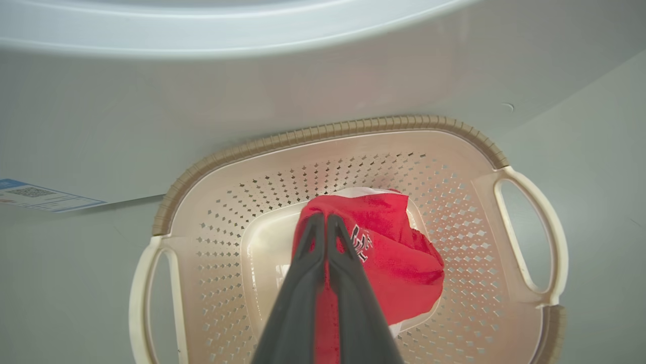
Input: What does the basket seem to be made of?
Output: Plastic
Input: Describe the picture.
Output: A dark gripper reaches over a cream basket with perforated sides and two handles, which holds a red fabric item and sits beside a large white object.
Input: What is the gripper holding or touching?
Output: The gripper seems to be at the red fabric item, but it's unclear whether it is gripping it.
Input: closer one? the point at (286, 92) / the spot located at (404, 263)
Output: The point at (286, 92)
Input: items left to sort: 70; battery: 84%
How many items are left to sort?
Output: 70 items
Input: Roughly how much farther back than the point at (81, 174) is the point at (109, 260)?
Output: 4 inches
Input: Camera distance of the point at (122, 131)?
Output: 6 inches
